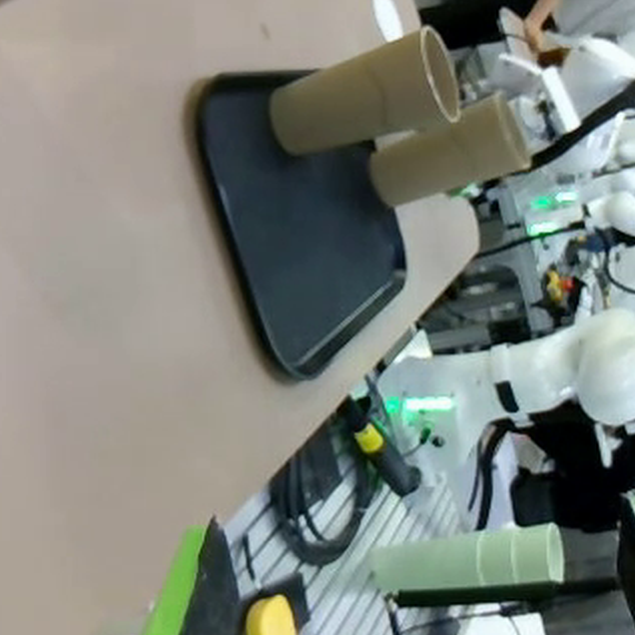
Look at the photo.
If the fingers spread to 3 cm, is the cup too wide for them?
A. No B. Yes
B

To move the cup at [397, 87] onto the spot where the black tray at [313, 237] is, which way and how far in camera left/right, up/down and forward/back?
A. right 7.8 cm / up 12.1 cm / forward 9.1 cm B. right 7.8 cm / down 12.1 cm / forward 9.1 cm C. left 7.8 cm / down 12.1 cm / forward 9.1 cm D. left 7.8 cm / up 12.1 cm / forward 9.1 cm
C

